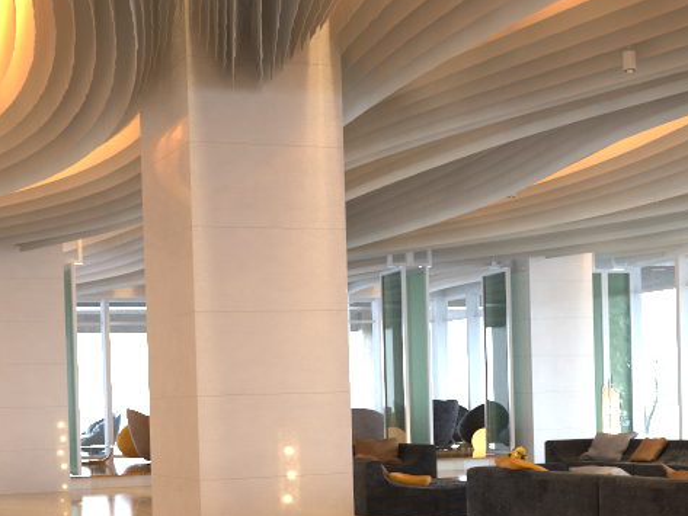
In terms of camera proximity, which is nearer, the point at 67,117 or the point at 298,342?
the point at 298,342

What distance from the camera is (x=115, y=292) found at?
26405 mm

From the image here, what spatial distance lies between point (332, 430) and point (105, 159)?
5.59 meters

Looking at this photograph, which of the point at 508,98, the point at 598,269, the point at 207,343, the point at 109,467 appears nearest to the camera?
the point at 207,343

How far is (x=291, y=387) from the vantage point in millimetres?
9732

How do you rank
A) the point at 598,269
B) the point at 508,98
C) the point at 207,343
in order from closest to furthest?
1. the point at 207,343
2. the point at 508,98
3. the point at 598,269

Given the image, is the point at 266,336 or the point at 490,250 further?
the point at 490,250

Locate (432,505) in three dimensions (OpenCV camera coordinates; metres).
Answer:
(0.87, 2.39, 12.44)

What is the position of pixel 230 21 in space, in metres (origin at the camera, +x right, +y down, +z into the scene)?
(-0.83, -1.70, 9.64)

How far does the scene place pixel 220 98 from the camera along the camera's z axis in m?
9.76

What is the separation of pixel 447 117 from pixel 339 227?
77.6 inches

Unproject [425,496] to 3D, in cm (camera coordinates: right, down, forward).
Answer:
(80, 231, 1247)

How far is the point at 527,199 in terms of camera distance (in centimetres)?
1785

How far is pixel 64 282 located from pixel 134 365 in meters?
7.70

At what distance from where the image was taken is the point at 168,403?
396 inches

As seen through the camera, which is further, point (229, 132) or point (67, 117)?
point (67, 117)

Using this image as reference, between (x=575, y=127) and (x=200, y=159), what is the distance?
15.1 ft

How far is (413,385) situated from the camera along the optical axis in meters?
21.9

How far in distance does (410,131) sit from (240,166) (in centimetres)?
257

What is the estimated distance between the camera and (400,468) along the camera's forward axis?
16868mm

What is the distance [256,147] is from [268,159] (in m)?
0.12

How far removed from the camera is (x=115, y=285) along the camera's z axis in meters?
24.4

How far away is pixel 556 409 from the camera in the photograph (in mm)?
22110
